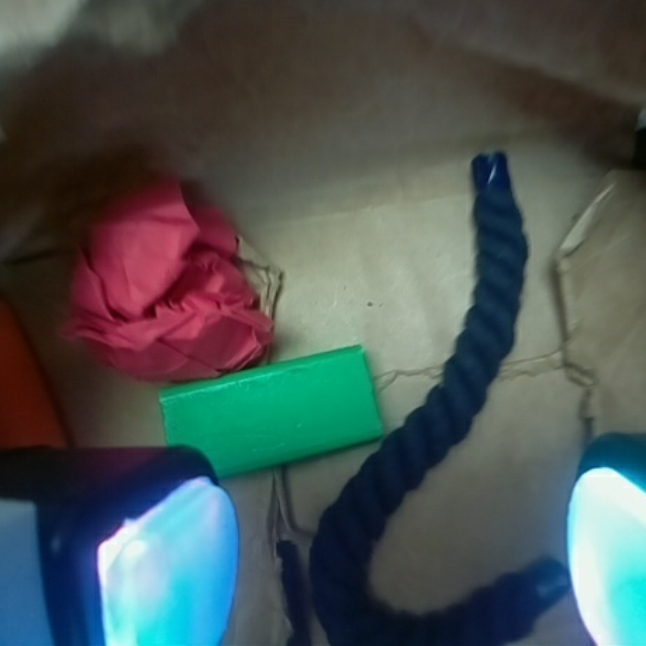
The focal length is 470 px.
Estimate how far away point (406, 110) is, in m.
0.159
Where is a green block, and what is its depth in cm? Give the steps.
Pixel: (273, 408)
Endpoints: (167, 440), (374, 387)
Size in the image = √((374 − 167)² + (440 − 387)²) = 214 px
Physical size ≈ 6.2 cm
Distance from the camera = focal length × physical size ÷ size in the image = 470 × 6.2 ÷ 214 = 13.6 cm
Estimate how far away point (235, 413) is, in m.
0.135
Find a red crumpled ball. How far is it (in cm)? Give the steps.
Pixel: (165, 289)
Endpoints: (114, 202), (193, 380)
Size in the image = √((193 − 114)² + (380 − 202)²) = 195 px
Physical size ≈ 5.2 cm
Distance from the camera = focal length × physical size ÷ size in the image = 470 × 5.2 ÷ 195 = 12.5 cm
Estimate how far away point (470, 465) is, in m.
0.157
